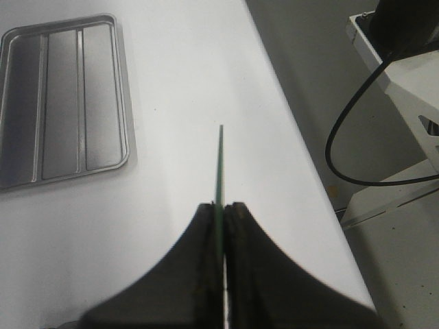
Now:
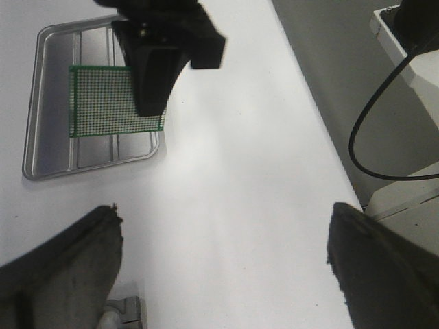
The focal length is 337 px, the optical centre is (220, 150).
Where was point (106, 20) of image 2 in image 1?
[76, 23]
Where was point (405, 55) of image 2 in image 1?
[380, 62]
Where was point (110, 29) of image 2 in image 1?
[79, 32]
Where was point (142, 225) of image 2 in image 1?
[110, 239]
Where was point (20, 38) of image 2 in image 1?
out of view
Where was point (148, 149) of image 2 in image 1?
[118, 159]
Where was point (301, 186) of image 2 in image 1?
[276, 196]
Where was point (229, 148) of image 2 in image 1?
[203, 157]
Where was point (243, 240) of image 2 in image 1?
hidden
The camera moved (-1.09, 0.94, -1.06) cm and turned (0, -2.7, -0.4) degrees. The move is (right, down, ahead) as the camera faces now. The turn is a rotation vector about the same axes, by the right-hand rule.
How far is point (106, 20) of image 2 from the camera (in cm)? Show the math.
Match in image 1: (76, 23)
Lens distortion: small
With the camera's turn undone = (76, 23) rotated by (0, 2.7, 0.4) degrees = (95, 24)
Parallax in x = 95 − 106 = -11 px
Pixels from centre = 95 − 220 = -125 px
Depth = (focal length × move right − pixels from centre × move ahead) / parallax = (337 × (-1.09) − (-125) × (-1.06)) / (-11) = (-367.33 − 132.5) / (-11) = -499.83 / (-11) = 45.4 cm
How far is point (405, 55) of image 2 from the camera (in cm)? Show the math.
Match in image 1: (380, 62)
Lens distortion: small
With the camera's turn undone = (380, 62) rotated by (0, 2.7, 0.4) degrees = (401, 61)
Parallax in y = 61 − 55 = 6 px, too small to triangulate
Estimated depth ≈ 41.1 cm
